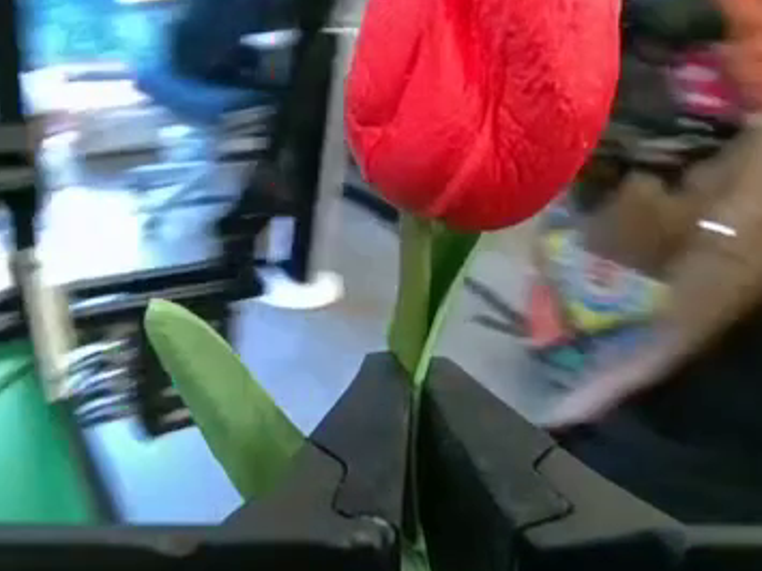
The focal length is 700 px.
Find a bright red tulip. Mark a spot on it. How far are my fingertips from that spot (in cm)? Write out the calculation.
Where the fingertips would meet: pixel (414, 389), depth ≈ 11.0 cm
Bright red tulip: pixel (484, 48), depth ≈ 8.8 cm
Ahead = object depth − fingertip depth = 8.8 − 11.0 = -2.2 cm
Right of the fingertips ≈ 0.7 cm
Down from the fingertips ≈ -4.7 cm
Straight-line distance = √(ahead² + right² + down²) = √((-2.2)² + 0.7² + (-4.7)²) = 5.2 cm
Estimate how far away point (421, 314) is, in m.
0.10
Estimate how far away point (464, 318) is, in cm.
246.9
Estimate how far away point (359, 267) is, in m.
2.71
